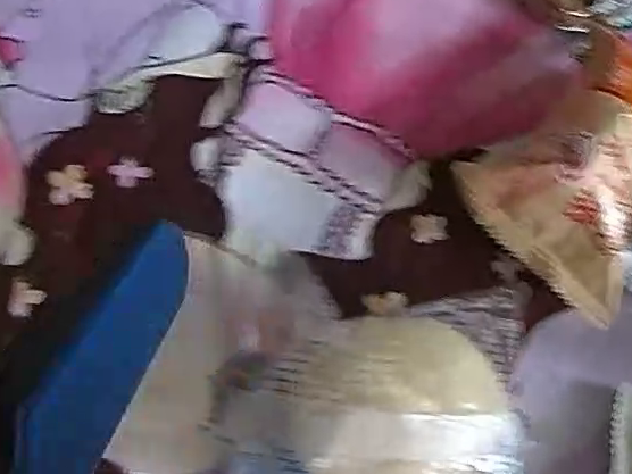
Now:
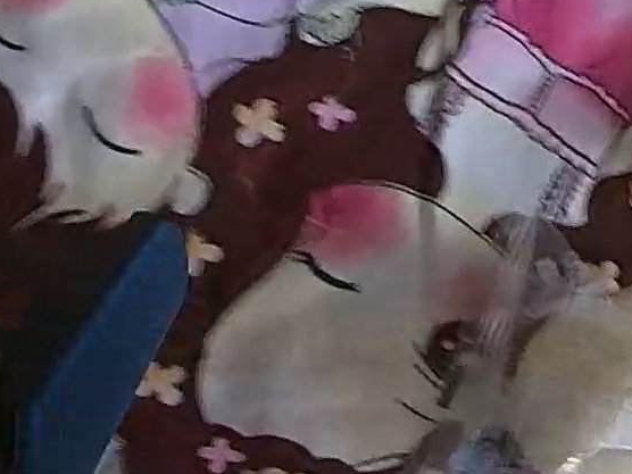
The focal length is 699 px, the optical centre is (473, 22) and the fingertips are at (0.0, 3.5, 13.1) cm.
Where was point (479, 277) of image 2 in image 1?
[262, 311]
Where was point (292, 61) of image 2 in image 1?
[95, 130]
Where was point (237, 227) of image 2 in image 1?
[55, 274]
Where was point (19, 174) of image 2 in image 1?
out of view
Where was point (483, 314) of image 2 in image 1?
[267, 345]
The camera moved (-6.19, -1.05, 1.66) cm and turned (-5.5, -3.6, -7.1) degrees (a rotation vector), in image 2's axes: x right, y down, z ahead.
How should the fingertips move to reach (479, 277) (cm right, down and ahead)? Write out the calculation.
In image 1: (262, 311)
Lens distortion: too large to triangulate
Depth ~ 18.8 cm
Right of the camera ~ 0.2 cm
Down from the camera ~ 7.2 cm
Offset = (right, down, depth) - fingertips = (0.2, 7.2, 18.8) - (0.0, 3.5, 13.1) = (0.2, 3.7, 5.7) cm
Between the fingers? no
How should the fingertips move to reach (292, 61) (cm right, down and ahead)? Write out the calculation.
In image 1: (95, 130)
Lens distortion: too large to triangulate
Depth ~ 19.9 cm
Right of the camera ~ -5.3 cm
Down from the camera ~ 1.2 cm
Offset = (right, down, depth) - fingertips = (-5.3, 1.2, 19.9) - (0.0, 3.5, 13.1) = (-5.3, -2.3, 6.8) cm
Between the fingers? no
